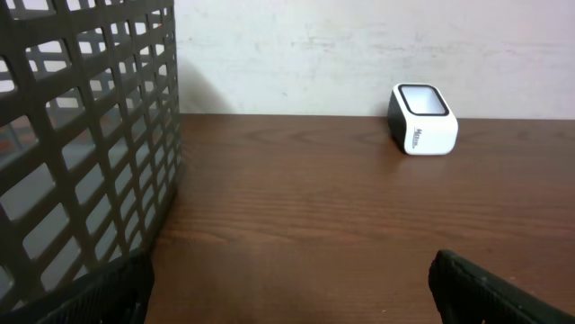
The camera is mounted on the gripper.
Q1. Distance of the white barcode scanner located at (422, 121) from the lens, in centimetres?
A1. 46.8

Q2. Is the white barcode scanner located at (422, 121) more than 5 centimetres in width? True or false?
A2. True.

